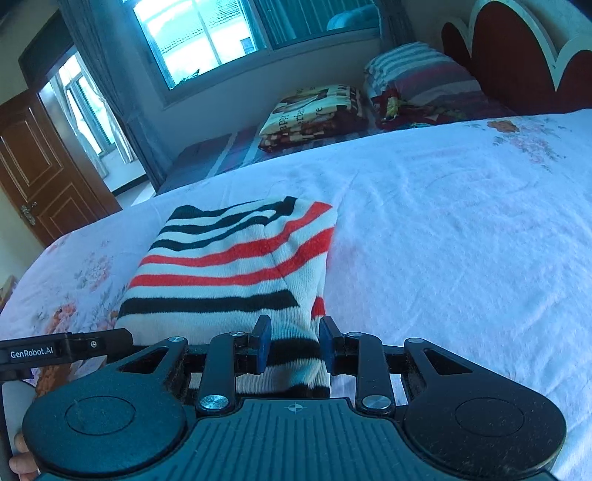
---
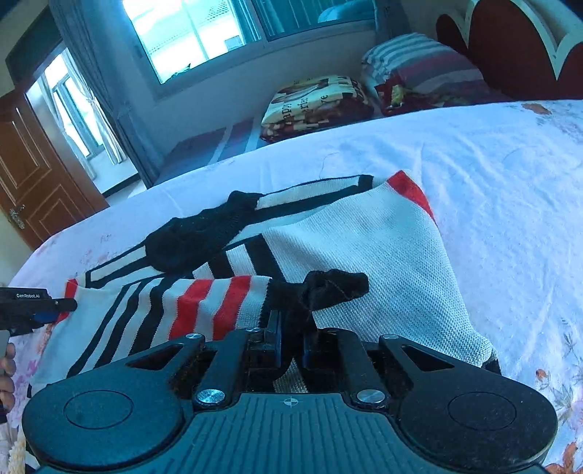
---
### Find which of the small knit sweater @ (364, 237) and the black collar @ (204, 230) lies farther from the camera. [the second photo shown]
The black collar.

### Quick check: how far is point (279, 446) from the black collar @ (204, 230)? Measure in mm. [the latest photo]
Approximately 272mm.

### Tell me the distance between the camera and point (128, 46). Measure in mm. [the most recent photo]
Approximately 1205mm.

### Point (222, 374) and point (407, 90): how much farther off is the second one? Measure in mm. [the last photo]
Approximately 884mm.

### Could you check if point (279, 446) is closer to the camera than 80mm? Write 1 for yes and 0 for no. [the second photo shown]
1

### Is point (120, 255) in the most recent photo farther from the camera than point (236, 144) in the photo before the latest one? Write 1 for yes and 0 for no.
0

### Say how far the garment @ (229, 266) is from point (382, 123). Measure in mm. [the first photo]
Approximately 1102mm.

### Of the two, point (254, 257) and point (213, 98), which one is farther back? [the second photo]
Point (213, 98).

